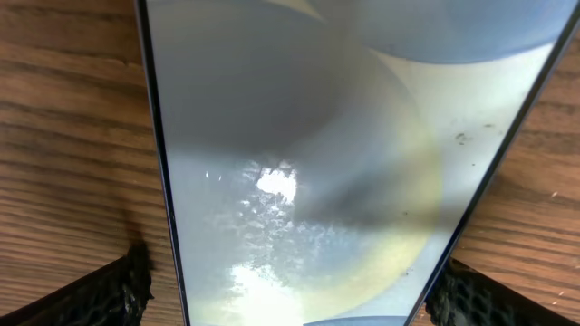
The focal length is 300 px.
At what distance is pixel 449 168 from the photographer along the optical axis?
0.238ft

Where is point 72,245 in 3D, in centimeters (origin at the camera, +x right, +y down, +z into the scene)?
(-6.9, 2.6, 9.2)

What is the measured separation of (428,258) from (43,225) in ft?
0.382

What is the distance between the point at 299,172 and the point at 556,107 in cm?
6.0

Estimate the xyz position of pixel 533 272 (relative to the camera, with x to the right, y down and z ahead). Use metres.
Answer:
(0.079, 0.035, 0.094)

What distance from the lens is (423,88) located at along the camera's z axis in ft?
0.204

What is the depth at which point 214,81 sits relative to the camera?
2.47 inches

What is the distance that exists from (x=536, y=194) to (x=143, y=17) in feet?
0.340

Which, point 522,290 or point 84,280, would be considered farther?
point 522,290

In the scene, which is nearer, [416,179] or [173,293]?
[416,179]

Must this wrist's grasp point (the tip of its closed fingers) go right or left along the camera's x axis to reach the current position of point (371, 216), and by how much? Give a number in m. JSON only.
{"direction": "right", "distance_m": 0.023}

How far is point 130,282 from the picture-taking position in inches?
3.35

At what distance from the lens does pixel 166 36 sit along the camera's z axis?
0.191ft

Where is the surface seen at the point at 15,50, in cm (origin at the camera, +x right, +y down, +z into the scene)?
(-5.7, -2.4, 6.1)

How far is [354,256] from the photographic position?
8.8 centimetres

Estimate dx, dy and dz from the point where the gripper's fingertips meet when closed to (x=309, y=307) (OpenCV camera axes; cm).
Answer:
(0.7, 1.6, 0.6)

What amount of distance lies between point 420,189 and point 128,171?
0.250 feet

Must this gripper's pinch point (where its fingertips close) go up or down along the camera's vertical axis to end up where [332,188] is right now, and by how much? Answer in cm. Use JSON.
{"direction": "up", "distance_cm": 2.7}

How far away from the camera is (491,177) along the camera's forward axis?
75 mm

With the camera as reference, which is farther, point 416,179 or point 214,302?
point 214,302

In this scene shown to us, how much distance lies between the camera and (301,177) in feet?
0.245

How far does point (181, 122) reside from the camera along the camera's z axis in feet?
0.223

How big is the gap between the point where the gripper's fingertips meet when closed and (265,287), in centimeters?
1.1

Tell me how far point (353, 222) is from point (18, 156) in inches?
3.52
